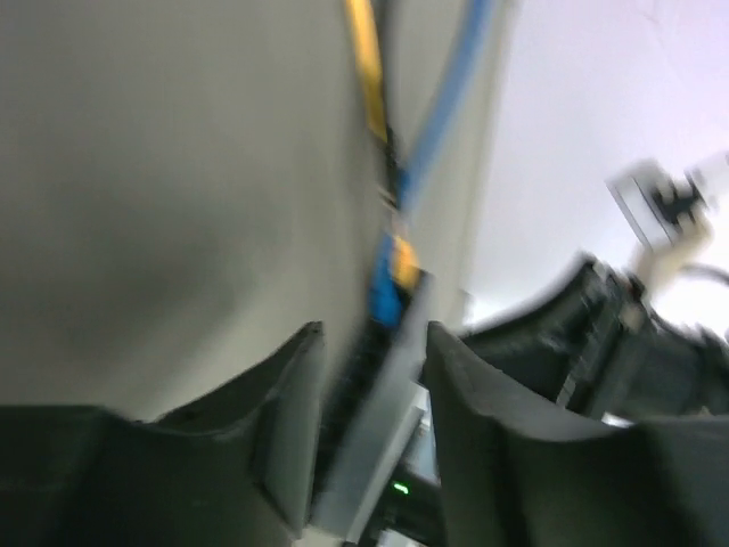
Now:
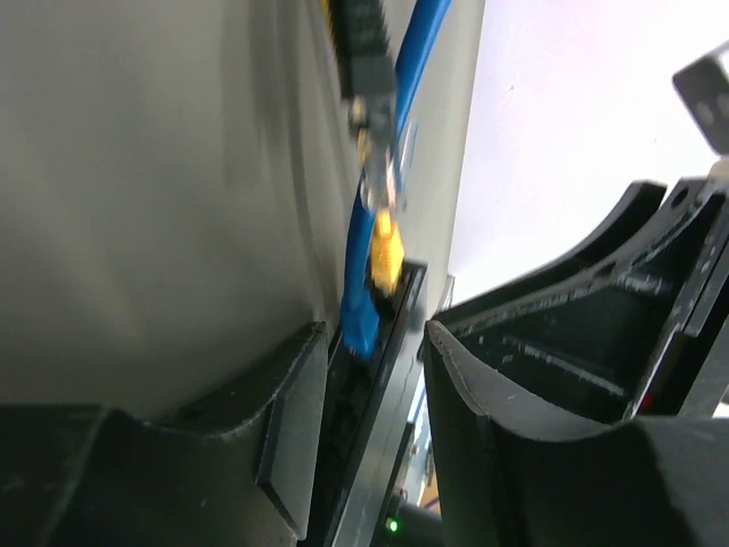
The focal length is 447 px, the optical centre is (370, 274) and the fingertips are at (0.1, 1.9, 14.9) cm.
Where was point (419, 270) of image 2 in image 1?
[429, 278]
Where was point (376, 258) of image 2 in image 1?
[392, 263]
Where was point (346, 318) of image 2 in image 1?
[370, 295]
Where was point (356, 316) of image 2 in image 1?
[377, 295]
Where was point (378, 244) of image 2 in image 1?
[394, 255]
